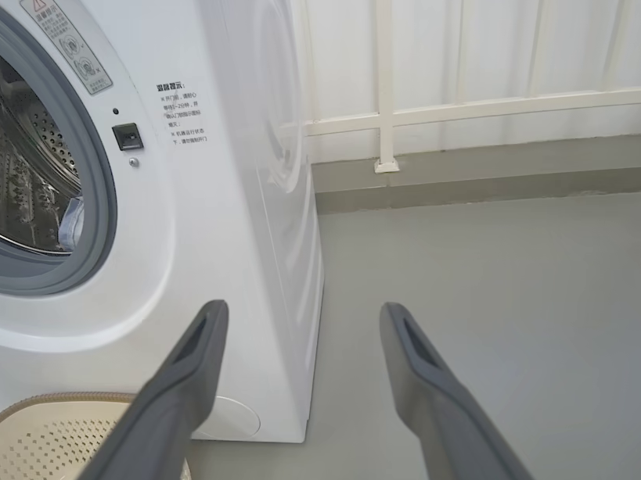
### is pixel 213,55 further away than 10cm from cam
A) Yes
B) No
A

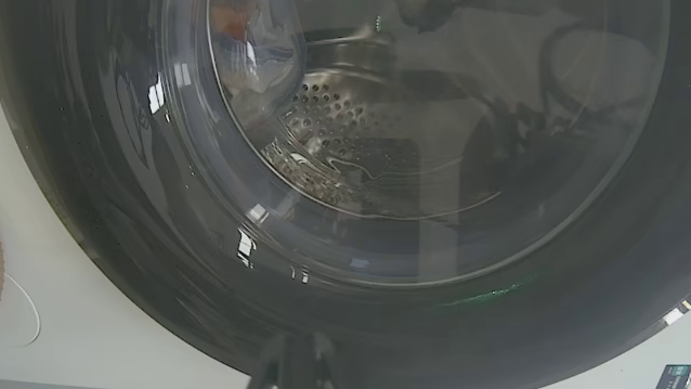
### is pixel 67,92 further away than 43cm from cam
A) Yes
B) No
B

